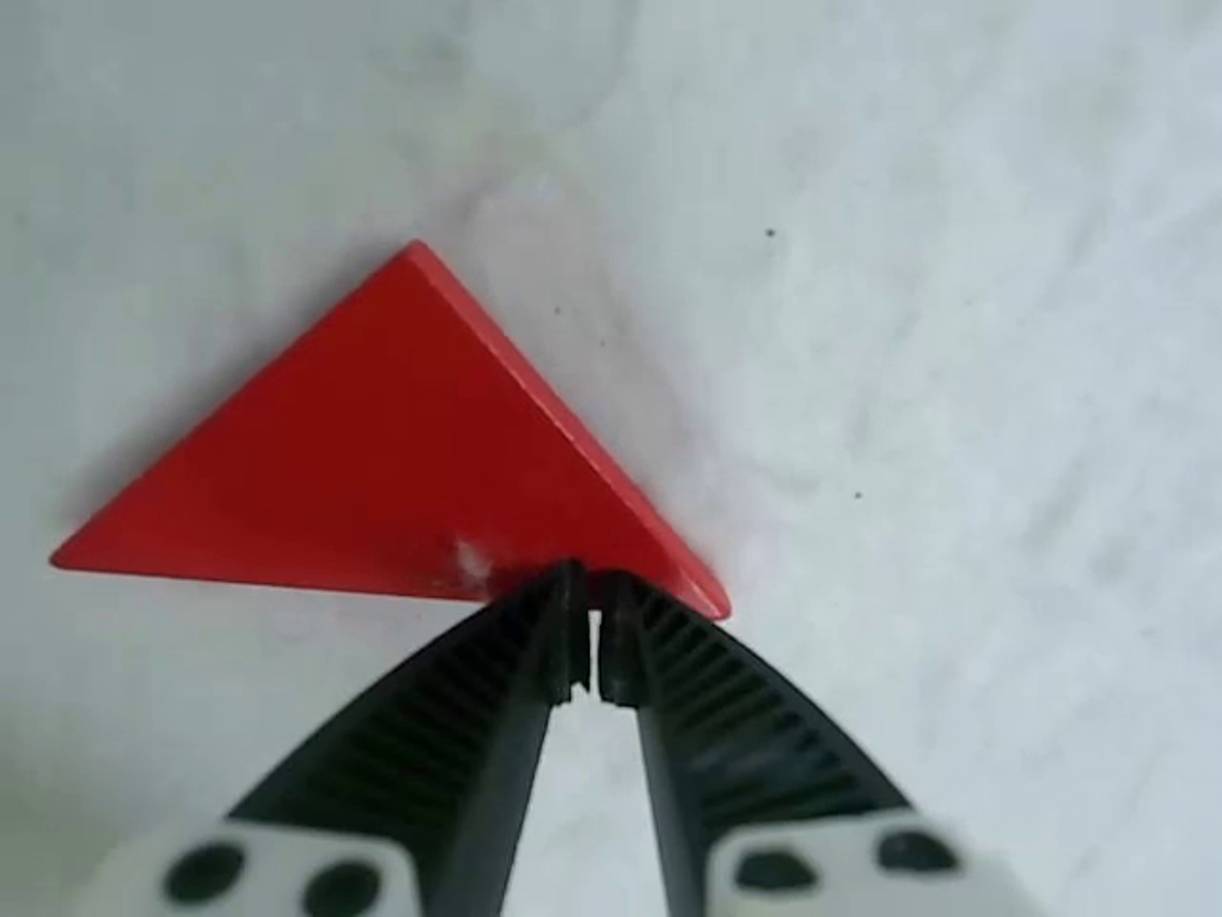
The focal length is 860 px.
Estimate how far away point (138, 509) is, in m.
0.119
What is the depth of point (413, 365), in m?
0.110
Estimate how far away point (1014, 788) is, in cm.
14.5
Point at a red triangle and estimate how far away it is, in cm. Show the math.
Position in the image: (384, 461)
Opposite edges: (390, 595), (416, 242)
Apparent size = √((416 - 390)² + (595 - 242)²) = 354 px
True size ≈ 4.8 cm
Depth = focal length · true size / apparent size = 860 · 4.8 / 354 = 11.7 cm
